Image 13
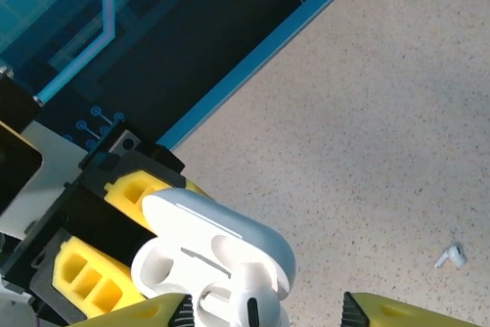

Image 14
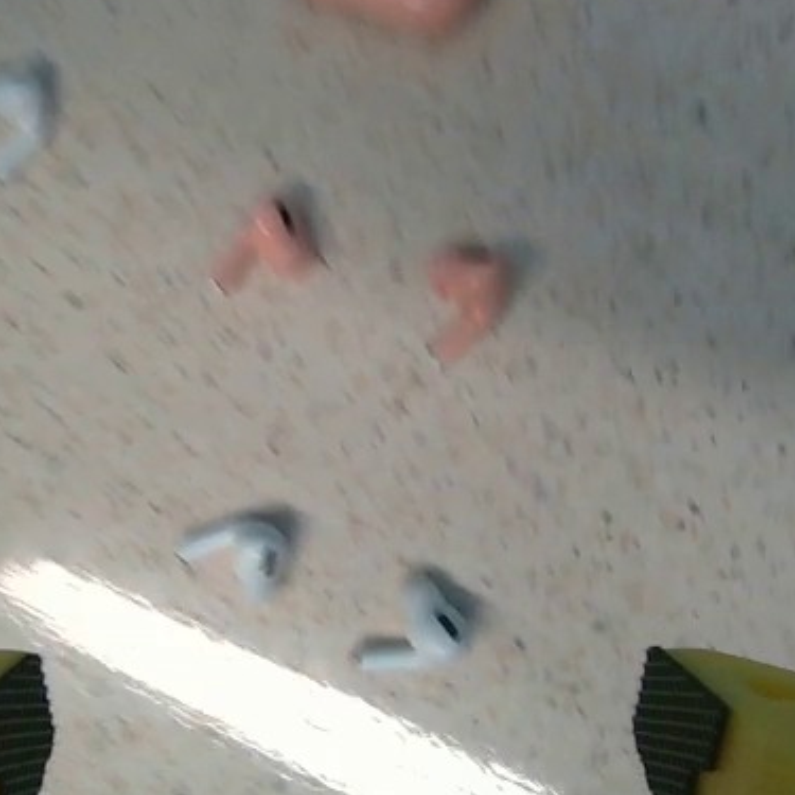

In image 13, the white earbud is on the right.
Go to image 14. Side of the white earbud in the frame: left.
